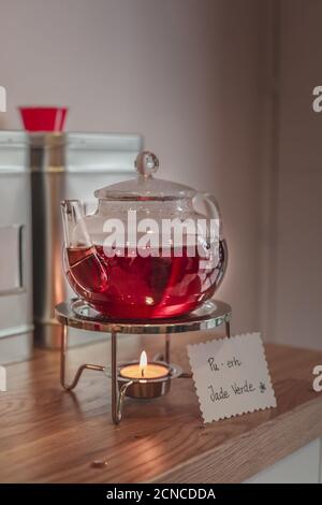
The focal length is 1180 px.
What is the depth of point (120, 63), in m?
1.260
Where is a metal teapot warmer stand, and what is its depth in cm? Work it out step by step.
Location: (135, 327)
Endpoints: (60, 359), (230, 333)
Apparent span = √((230 − 60)² + (359 − 333)²) = 172 px
Actual span ≈ 13.2 cm
Depth = focal length × actual span / apparent span = 1180 × 13.2 / 172 = 90.6 cm
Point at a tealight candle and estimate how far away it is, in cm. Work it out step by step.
Location: (144, 370)
Endpoints: (119, 371), (169, 370)
Apparent span = √((169 − 119)² + (371 − 370)²) = 50 px
Actual span ≈ 4.0 cm
Depth = focal length × actual span / apparent span = 1180 × 4.0 / 50 = 94.4 cm
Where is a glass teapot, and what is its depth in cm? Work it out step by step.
Location: (145, 246)
Endpoints: (63, 253), (224, 242)
Apparent span = √((224 − 63)² + (253 − 242)²) = 161 px
Actual span ≈ 12.4 cm
Depth = focal length × actual span / apparent span = 1180 × 12.4 / 161 = 90.9 cm
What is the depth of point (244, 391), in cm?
91.7
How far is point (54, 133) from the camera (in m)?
1.078
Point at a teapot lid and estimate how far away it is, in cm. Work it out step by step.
Location: (145, 184)
Endpoints: (94, 191), (192, 188)
Apparent span = √((192 − 94)² + (191 − 188)²) = 98 px
Actual span ≈ 7.6 cm
Depth = focal length × actual span / apparent span = 1180 × 7.6 / 98 = 91.5 cm
